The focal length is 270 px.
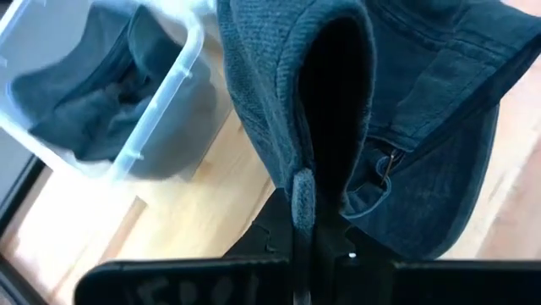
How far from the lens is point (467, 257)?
1.074 feet

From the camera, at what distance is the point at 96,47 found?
0.344m

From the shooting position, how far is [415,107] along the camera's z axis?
0.600ft

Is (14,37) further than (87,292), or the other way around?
(14,37)

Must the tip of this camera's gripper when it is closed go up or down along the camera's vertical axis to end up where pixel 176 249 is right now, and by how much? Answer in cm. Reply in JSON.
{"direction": "down", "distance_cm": 11.6}

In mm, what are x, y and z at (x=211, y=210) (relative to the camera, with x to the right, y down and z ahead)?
(-88, 79, 395)

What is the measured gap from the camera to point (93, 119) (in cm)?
29.5

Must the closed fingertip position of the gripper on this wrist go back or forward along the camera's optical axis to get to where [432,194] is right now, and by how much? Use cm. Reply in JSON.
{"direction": "forward", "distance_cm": 10.8}

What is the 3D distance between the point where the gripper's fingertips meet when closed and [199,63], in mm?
195

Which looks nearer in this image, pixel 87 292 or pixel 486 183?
pixel 87 292

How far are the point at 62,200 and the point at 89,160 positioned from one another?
23.3cm

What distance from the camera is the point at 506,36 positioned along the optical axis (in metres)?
0.163

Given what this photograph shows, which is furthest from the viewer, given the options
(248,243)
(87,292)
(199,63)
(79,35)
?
(79,35)

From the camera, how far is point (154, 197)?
0.414 metres

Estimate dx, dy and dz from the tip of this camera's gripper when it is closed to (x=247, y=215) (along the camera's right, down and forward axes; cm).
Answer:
(-4.6, 6.5, 27.5)

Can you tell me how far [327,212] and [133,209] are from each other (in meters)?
0.408

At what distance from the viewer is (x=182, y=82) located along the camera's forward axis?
246 mm

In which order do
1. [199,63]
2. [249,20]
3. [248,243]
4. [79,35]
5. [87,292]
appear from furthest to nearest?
[79,35], [199,63], [249,20], [248,243], [87,292]

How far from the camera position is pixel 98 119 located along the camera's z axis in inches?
11.82

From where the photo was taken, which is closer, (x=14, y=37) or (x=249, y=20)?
(x=249, y=20)

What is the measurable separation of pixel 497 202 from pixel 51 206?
64.7 cm

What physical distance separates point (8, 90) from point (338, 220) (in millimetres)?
397

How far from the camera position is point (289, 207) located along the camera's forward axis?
87 millimetres

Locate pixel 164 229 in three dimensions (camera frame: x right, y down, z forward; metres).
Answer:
(-0.159, 0.108, 0.401)

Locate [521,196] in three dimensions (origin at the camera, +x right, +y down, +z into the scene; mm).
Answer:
(305, 50, 331)

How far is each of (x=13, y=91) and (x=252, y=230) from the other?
0.373 m

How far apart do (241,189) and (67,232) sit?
289mm
